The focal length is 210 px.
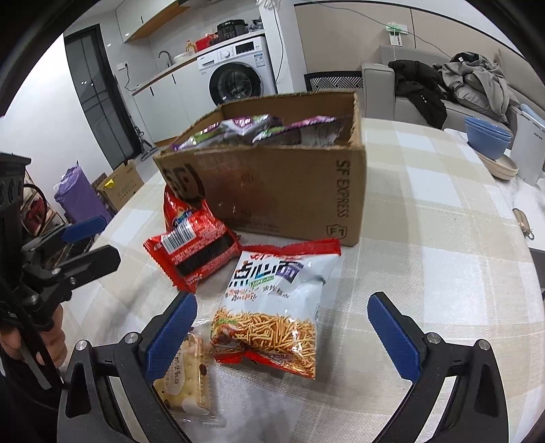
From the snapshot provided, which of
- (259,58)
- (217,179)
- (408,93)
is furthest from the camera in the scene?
(259,58)

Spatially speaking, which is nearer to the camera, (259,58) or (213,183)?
(213,183)

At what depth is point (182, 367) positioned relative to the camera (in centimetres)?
13.3

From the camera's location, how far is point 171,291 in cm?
20.1

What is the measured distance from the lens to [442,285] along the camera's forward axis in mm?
147

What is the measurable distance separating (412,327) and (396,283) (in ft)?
0.34

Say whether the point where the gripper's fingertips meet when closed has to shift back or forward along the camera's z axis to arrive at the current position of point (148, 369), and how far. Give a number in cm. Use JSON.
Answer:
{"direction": "back", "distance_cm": 7.7}

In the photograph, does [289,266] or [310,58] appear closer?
[289,266]

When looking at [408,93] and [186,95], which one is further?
[186,95]

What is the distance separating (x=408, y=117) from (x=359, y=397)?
1508mm

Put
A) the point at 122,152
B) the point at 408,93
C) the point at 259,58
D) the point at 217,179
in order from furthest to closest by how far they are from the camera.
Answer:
the point at 122,152 > the point at 259,58 > the point at 408,93 > the point at 217,179

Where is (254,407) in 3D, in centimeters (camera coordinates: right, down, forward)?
(-2.0, 12.8, 11.7)

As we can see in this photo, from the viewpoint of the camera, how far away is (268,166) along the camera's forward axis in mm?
153

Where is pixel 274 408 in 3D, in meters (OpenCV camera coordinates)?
(-0.005, 0.126, 0.115)

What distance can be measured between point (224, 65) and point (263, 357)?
198.9 centimetres

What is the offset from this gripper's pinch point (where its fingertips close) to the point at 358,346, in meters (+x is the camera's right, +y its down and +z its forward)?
(0.058, 0.048, 0.007)

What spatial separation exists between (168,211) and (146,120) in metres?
2.91

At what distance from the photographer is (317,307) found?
14.2 centimetres

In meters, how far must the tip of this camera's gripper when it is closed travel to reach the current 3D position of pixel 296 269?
0.02

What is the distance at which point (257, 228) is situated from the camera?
22.4 cm

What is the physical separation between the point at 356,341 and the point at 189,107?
2.46 m

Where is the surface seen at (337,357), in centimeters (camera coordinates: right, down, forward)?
(4.2, 9.1, 13.5)

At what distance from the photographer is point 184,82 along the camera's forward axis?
1.54 metres

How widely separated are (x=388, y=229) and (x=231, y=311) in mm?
174

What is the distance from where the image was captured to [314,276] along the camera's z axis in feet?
0.48

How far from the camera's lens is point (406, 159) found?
28.5 centimetres

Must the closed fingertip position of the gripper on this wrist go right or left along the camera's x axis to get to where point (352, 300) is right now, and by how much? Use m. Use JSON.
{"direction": "right", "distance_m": 0.058}
